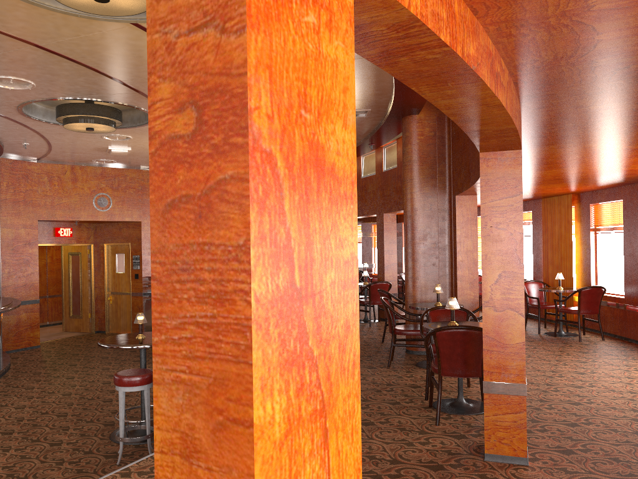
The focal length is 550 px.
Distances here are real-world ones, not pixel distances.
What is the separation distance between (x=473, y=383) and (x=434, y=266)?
1.94 metres

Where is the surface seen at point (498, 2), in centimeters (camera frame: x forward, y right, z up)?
(184, 60, 82)

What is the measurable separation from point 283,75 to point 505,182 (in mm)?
2940

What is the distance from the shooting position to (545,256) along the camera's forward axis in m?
10.1

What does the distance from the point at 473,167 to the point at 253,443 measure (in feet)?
16.9

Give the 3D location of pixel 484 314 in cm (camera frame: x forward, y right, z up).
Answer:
(368, 110, -44)

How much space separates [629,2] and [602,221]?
299 inches

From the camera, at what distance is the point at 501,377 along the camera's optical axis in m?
3.65

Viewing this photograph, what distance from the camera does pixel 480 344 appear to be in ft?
14.2

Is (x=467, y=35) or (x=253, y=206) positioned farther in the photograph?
(x=467, y=35)

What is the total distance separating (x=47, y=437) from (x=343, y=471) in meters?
5.34

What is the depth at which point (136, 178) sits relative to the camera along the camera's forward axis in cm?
1173

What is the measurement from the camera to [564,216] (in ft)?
31.1

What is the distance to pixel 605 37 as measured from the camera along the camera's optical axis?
7.14 ft

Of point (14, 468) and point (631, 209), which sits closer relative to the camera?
point (14, 468)

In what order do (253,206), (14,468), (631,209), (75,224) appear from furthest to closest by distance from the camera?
(75,224), (631,209), (14,468), (253,206)

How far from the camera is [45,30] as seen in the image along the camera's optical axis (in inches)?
173

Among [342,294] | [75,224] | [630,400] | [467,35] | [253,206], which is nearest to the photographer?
[253,206]

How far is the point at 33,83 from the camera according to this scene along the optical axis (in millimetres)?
5792

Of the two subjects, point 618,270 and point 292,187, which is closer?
point 292,187

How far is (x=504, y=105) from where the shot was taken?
2455mm

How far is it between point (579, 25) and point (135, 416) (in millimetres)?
5716

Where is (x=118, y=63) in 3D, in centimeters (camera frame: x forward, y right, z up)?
(523, -190, 173)
